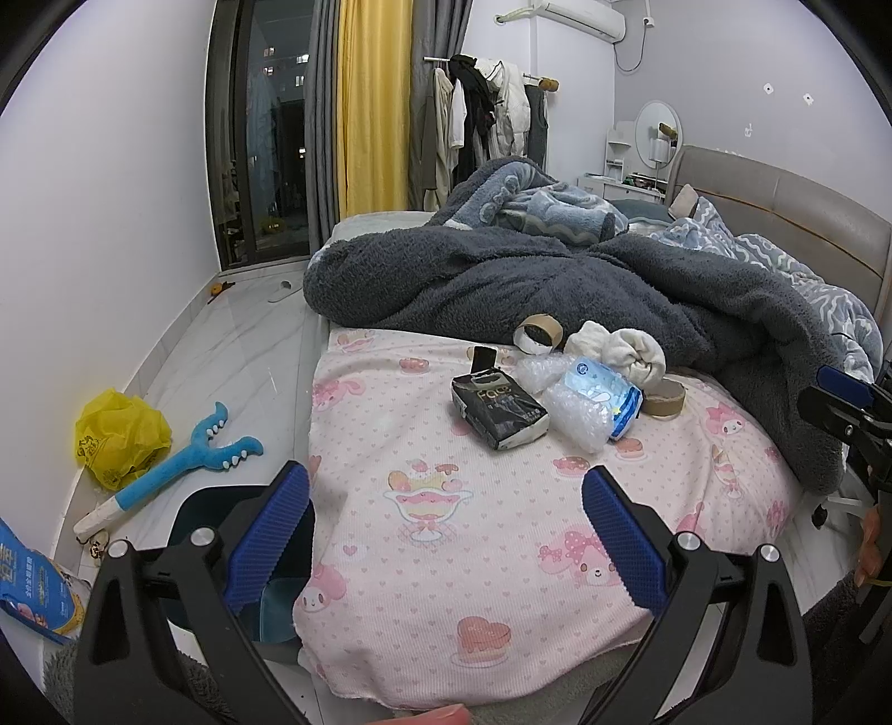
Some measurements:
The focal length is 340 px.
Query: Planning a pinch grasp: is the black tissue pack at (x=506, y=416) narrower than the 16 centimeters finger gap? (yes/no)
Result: yes
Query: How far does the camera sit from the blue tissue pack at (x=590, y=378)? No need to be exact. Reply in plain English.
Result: Close to 29 centimeters.
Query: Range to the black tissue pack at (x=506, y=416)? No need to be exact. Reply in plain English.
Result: 25 centimeters.
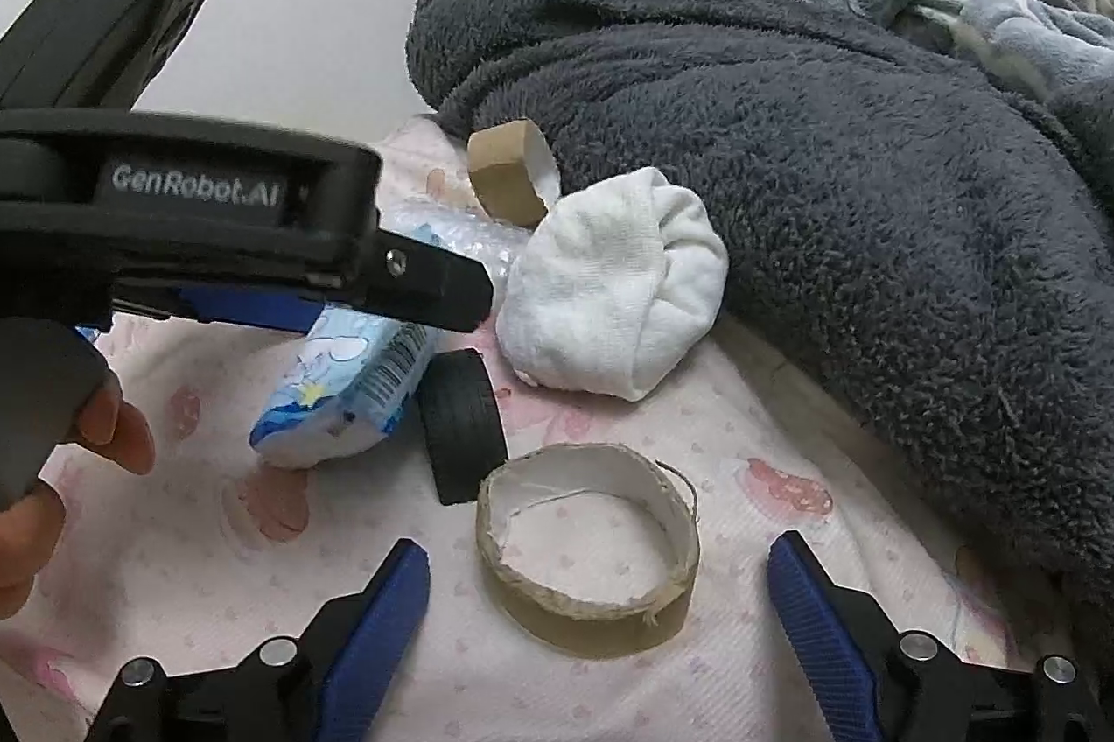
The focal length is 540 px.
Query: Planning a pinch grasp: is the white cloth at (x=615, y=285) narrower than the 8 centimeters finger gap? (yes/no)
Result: yes
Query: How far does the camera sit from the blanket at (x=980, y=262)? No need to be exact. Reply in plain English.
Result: Close to 11 centimeters.
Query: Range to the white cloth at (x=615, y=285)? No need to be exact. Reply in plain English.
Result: 15 centimeters.
